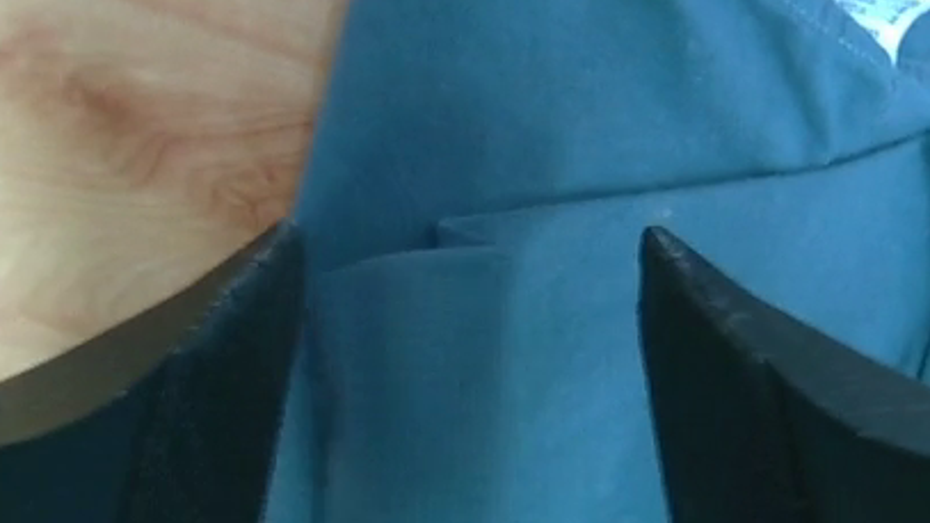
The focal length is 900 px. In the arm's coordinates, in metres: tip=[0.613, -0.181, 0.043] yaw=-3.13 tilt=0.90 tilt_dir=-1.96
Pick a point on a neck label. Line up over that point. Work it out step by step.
Neck label: pixel (883, 5)
Going straight down, the gripper lands at: (442, 243)
Gap right in the image: about 0.103 m
Gap up in the image: about 0.046 m
Image right, in the arm's axes = (cos(yaw), sin(yaw)) = (cos(-3.13), sin(-3.13)) = (-1.000, -0.012)
Image up, in the arm's axes = (-sin(yaw), cos(yaw)) = (0.012, -1.000)
Move = gap right * image right + gap up * image up = 0.103 * (-1.000, -0.012) + 0.046 * (0.012, -1.000) = (-0.102, -0.047) m
Goal = tip + move = (0.613, -0.181) + (-0.102, -0.047) = (0.511, -0.228) m
Length of the move = sqrt((-0.102)^2 + (-0.047)^2) = 0.112 m
Lined up already (within 0.02 m)? 0.112 >= 0.02, so no
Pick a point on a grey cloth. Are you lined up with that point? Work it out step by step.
Grey cloth: pixel (595, 12)
Going straight down, the gripper lands at: (442, 243)
Gap right in the image: about 0.029 m
Gap up in the image: about 0.042 m
Image right, in the arm's axes = (cos(yaw), sin(yaw)) = (cos(-3.13), sin(-3.13)) = (-1.000, -0.012)
Image up, in the arm's axes = (-sin(yaw), cos(yaw)) = (0.012, -1.000)
Move = gap right * image right + gap up * image up = 0.029 * (-1.000, -0.012) + 0.042 * (0.012, -1.000) = (-0.028, -0.042) m
Goal = tip + move = (0.613, -0.181) + (-0.028, -0.042) = (0.585, -0.223) m
Length of the move = sqrt((-0.028)^2 + (-0.042)^2) = 0.050 m
Lined up (within 0.02 m)? 0.050 >= 0.02, so no
